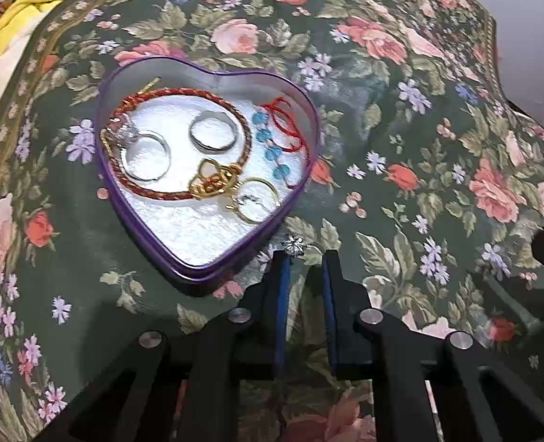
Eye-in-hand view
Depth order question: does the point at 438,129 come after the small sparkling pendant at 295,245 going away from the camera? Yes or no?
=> yes
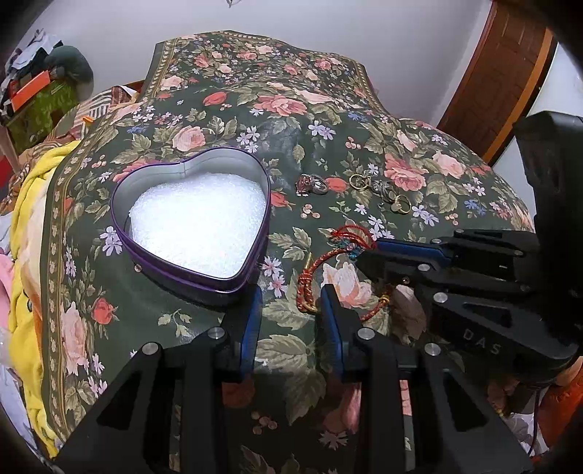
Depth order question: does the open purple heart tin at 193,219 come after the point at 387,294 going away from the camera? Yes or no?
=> no
